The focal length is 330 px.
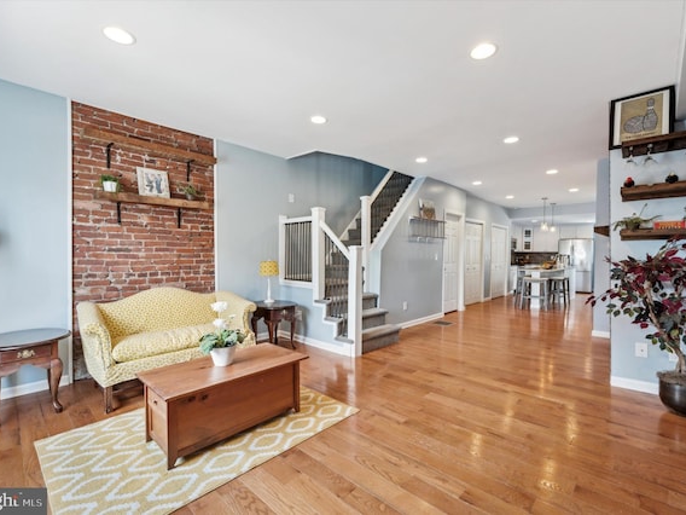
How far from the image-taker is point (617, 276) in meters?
2.71

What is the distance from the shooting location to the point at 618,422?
7.88 feet

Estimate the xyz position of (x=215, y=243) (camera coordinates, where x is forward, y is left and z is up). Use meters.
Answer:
(4.19, 1.59, 0.17)

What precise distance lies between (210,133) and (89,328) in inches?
95.5

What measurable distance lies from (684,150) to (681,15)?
1459 mm

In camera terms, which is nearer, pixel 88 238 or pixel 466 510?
pixel 466 510

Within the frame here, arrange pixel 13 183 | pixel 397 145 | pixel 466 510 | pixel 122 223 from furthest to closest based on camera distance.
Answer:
pixel 397 145 → pixel 122 223 → pixel 13 183 → pixel 466 510

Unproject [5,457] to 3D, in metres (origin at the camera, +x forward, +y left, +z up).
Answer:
(2.02, 2.01, -1.19)

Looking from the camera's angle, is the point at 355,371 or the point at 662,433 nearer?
the point at 662,433

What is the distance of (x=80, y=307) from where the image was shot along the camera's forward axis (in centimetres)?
294

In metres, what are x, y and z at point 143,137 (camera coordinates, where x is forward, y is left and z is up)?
(3.58, 2.13, 1.28)

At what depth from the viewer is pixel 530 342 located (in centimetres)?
461

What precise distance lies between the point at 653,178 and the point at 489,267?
19.6ft

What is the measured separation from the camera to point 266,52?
2267 millimetres

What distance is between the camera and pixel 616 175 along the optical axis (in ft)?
9.75

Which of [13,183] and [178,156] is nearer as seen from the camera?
[13,183]

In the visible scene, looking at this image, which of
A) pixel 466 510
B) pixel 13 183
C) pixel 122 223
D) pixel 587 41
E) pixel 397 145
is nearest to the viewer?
pixel 466 510

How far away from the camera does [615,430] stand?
7.50 ft

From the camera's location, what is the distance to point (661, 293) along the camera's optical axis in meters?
2.76

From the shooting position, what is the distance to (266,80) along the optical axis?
8.68 ft

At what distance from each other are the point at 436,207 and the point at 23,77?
5.59 metres

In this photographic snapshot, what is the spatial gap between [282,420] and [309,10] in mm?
2682

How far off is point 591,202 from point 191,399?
31.9 ft
